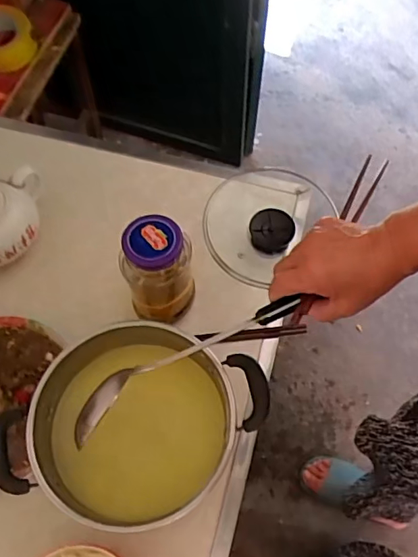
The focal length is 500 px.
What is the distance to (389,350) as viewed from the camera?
49.44 inches

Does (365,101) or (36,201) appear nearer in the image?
(36,201)

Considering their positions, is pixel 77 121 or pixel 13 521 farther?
pixel 77 121

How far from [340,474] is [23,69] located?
110.6 cm

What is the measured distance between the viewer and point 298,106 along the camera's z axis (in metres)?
1.67

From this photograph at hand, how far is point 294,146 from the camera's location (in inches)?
61.69

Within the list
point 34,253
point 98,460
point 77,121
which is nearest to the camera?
point 98,460

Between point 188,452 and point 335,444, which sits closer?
point 188,452

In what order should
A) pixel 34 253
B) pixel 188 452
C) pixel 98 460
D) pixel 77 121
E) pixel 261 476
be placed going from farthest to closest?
pixel 77 121
pixel 261 476
pixel 34 253
pixel 188 452
pixel 98 460

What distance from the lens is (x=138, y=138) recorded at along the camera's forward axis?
164.5 cm

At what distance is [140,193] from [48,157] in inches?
6.73

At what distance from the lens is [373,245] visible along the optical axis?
0.43 meters

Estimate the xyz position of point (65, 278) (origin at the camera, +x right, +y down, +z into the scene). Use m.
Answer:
(-0.219, 0.000, 0.784)

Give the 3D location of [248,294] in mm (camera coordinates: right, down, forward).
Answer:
(60, 24, 770)

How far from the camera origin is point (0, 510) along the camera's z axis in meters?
0.62

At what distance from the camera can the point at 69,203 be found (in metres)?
0.84

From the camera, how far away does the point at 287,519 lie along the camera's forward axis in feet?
3.52

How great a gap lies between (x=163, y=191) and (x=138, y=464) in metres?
0.48

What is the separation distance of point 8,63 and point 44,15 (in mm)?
241

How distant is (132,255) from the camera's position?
599mm

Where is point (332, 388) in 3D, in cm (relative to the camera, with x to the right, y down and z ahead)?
(30.3, 27.0, 121.8)

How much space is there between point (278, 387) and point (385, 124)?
0.93m

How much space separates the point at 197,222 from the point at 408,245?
48.3cm
